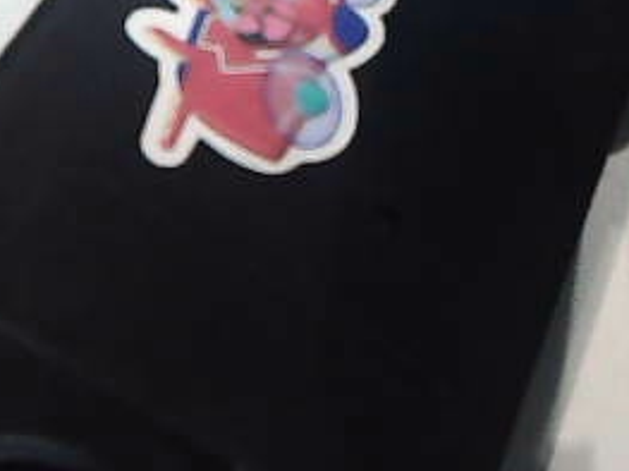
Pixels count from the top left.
Between point <575, 142> and point <292, 393>, the greater distance from the camera belongs to point <575, 142>.
The camera sees point <237, 1> at a depth of 15 cm.
In this photo, of point <388, 22> and point <271, 371>, the more distant one is point <388, 22>.
The picture puts point <472, 436> at a depth of 14 cm.
From where the picture was taken, point <395, 209> is about 14 cm away.
Point <395, 209> and point <292, 393> are 3 cm apart.
